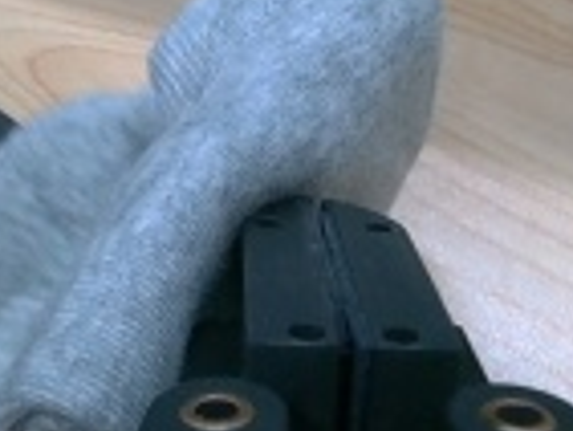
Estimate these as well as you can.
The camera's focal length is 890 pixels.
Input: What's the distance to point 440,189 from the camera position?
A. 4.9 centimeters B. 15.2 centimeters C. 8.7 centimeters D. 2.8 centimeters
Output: B
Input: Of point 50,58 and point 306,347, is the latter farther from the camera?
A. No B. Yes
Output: A
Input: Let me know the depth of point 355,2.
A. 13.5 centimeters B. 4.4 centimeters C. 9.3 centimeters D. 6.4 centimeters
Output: C
